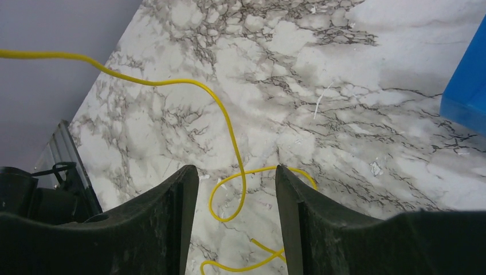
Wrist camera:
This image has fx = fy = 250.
Quick one: fingertip distance to the blue bin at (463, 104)? Reply in plain English.
Answer:
approx 0.132 metres
